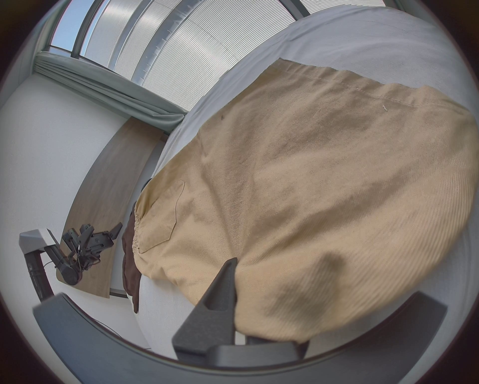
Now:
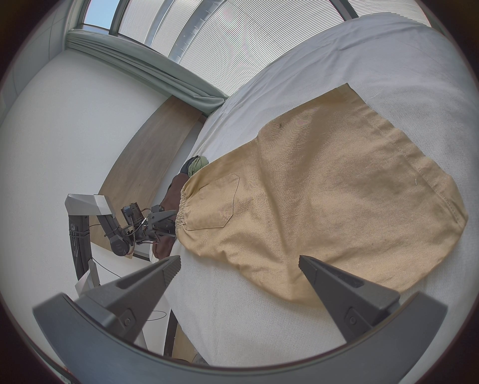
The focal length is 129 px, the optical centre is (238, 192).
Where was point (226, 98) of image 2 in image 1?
[186, 113]
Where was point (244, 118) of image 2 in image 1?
[197, 127]
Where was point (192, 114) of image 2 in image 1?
[153, 134]
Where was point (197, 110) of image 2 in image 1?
[157, 129]
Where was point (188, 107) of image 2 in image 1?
[149, 127]
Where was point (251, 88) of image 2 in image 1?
[206, 98]
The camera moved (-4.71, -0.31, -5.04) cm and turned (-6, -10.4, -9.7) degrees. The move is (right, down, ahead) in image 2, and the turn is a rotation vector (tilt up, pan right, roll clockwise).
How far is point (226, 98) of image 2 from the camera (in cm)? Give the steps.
In image 1: (186, 113)
Lens distortion: too large to triangulate
Depth by eye ≈ 108.0 cm
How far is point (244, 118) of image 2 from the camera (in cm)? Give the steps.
In image 1: (197, 127)
Lens distortion: too large to triangulate
Depth by eye ≈ 44.1 cm
